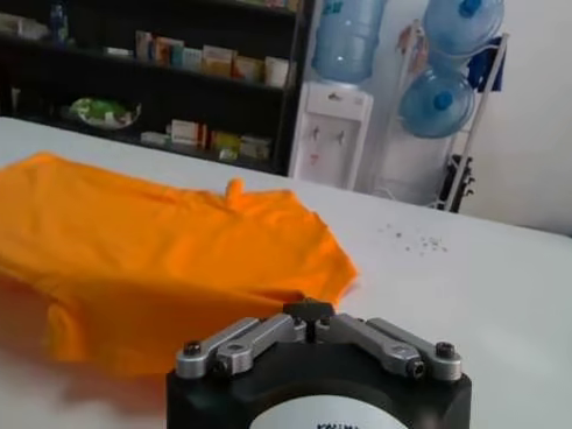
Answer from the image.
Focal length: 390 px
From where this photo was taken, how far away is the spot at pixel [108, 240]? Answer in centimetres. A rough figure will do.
approximately 46 cm

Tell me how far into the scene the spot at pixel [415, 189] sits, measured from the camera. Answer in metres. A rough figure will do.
approximately 1.99 m

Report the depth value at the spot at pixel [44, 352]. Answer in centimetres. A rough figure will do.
approximately 31 cm

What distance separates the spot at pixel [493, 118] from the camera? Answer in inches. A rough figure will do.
approximately 71 in

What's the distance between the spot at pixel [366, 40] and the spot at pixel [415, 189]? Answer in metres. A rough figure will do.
approximately 0.80 m

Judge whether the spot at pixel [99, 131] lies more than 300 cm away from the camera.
no

